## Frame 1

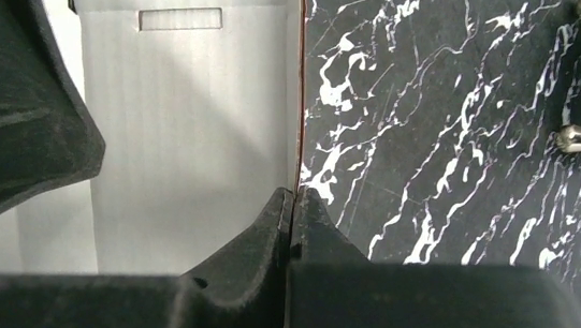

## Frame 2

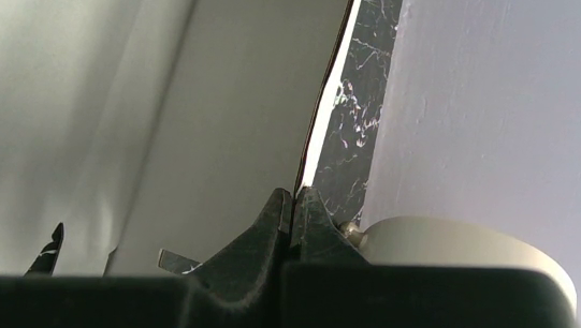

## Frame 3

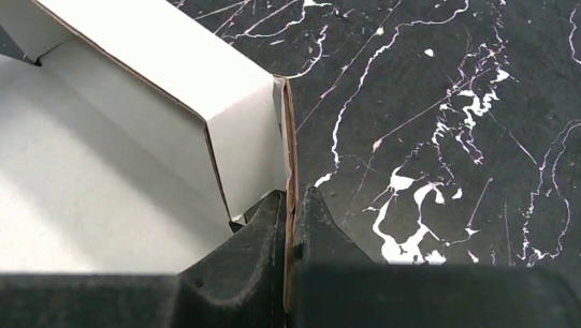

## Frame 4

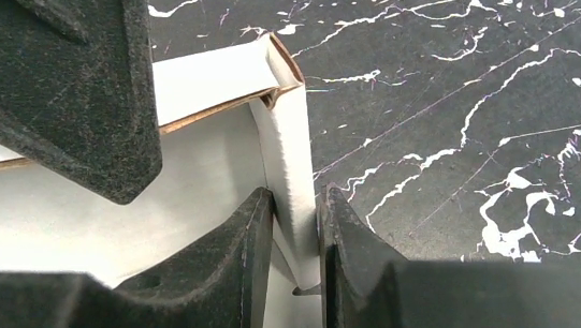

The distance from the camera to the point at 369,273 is 78mm.
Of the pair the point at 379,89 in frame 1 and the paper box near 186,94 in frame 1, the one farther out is the point at 379,89 in frame 1.
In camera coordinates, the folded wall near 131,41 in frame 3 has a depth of 118mm.
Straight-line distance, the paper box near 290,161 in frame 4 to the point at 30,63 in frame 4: 61mm.
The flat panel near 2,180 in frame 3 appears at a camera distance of 185mm.
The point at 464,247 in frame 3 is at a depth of 180mm.
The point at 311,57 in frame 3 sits 219mm from the camera.
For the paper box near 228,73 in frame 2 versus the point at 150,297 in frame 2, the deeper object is the paper box near 228,73 in frame 2.
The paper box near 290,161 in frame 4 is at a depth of 119mm.
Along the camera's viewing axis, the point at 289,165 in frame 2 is 162mm out.
